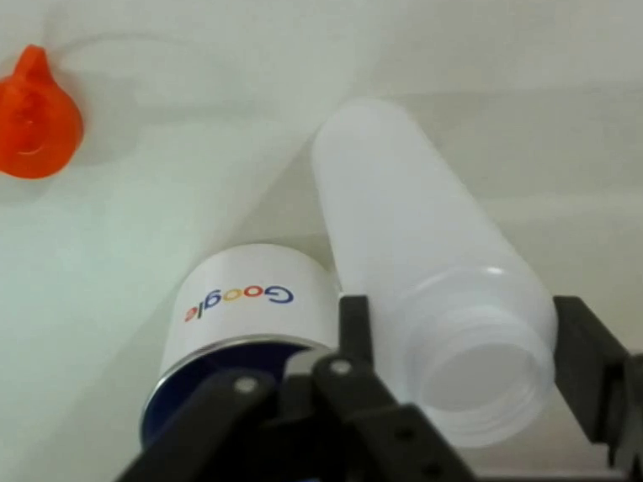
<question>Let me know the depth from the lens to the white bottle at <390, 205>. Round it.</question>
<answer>19 cm.</answer>
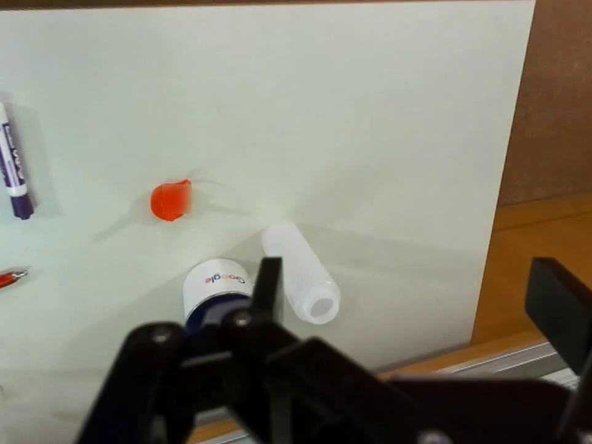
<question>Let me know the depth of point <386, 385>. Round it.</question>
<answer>8 cm.</answer>
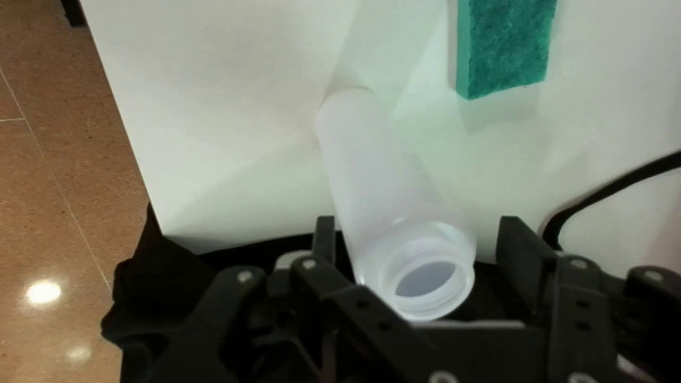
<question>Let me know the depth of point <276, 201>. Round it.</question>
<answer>31 cm.</answer>
